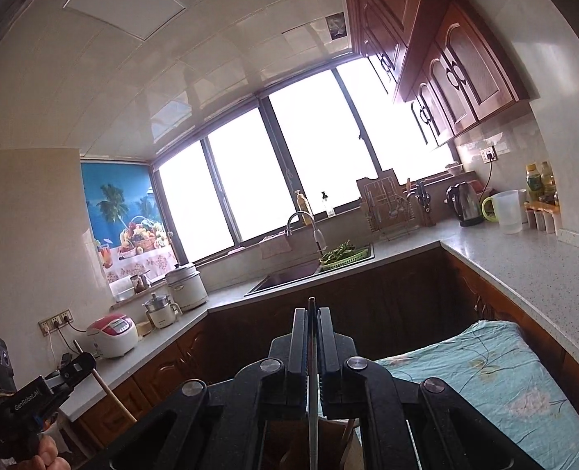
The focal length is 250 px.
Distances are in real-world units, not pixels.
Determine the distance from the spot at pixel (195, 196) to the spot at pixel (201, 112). They're about 79.7 cm apart.
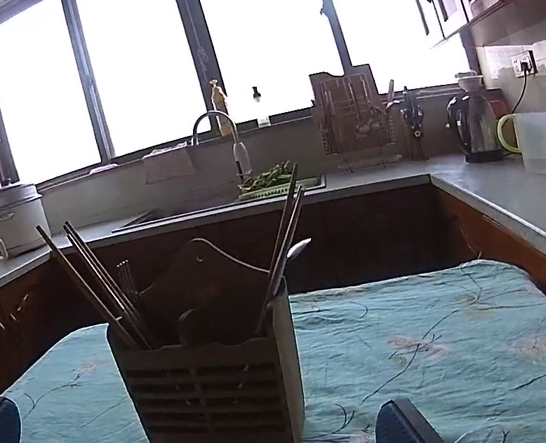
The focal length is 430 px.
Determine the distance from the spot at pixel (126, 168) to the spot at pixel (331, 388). They're about 183.8 cm apart.
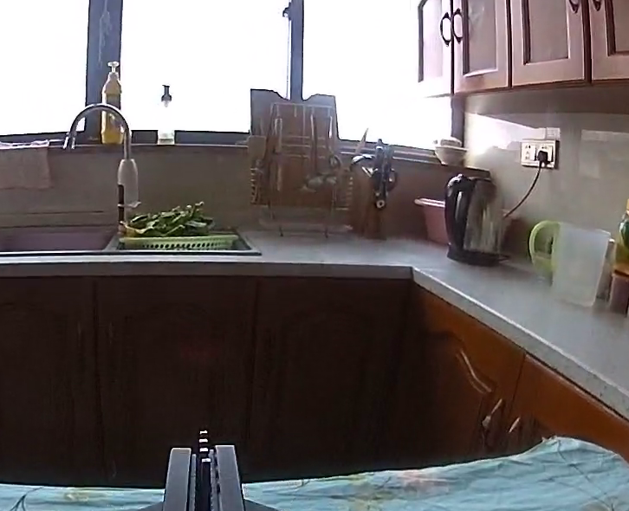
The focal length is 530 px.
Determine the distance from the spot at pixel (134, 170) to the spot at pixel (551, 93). They're about 117.5 cm apart.
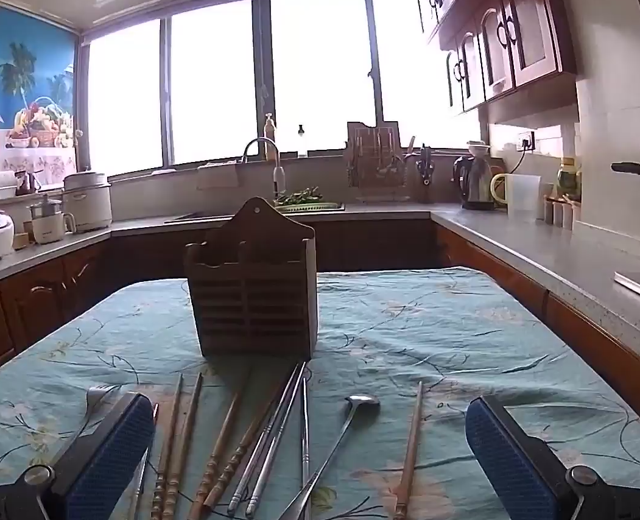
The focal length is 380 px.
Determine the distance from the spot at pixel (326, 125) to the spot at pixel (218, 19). They're about 103.8 cm apart.
